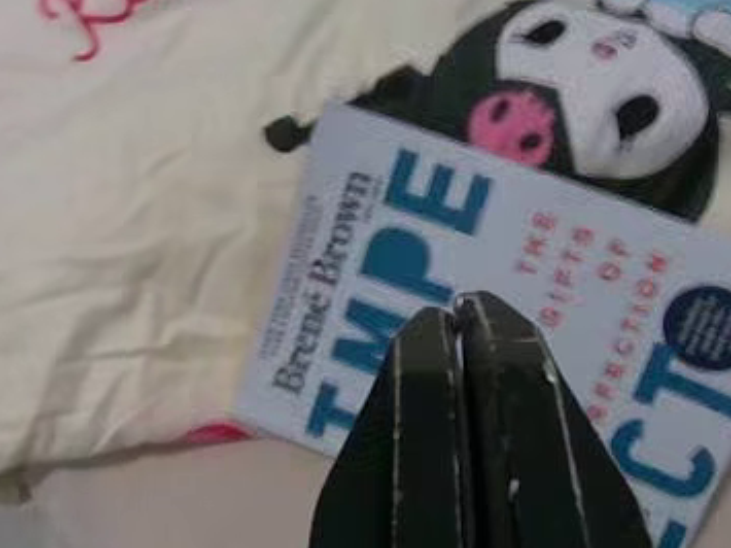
Let me know the depth of the spot at (462, 526). Answer in a sentence.
The range from the camera to the spot at (462, 526) is 0.071 meters.
In this picture, how far from the camera is the spot at (633, 301)? Answer in a sentence.
The z-distance from the camera to the spot at (633, 301) is 0.323 meters.
Please tell me whether the spot at (713, 367) or the spot at (52, 227) is farther from the camera. Answer in a sentence.
Checking the spot at (713, 367) against the spot at (52, 227), the farther from the camera turns out to be the spot at (52, 227).
How far is the spot at (50, 423) from me, looking through this camera? Answer in a sentence.
The estimated depth of the spot at (50, 423) from the camera is 0.366 meters.
The spot at (357, 458) and the spot at (622, 378): which of them is farther from the lens? Answer in a sentence.
Of the two, the spot at (357, 458) and the spot at (622, 378), the farther is the spot at (622, 378).
Find the distance between the spot at (713, 367) and the spot at (357, 458). Answer in a sentence.
The Euclidean distance from the spot at (713, 367) to the spot at (357, 458) measures 0.273 meters.
